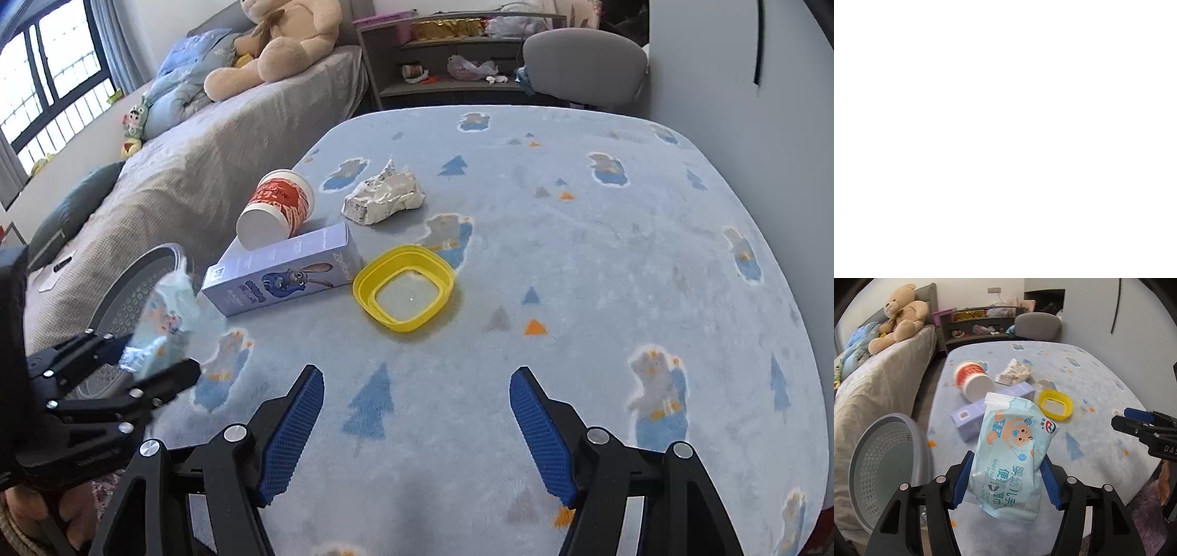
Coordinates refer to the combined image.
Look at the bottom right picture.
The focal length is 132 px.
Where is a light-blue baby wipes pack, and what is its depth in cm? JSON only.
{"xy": [1014, 449], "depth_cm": 9.5}
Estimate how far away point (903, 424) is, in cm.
20.9
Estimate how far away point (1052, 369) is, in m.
0.37
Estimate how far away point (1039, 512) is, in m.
0.14
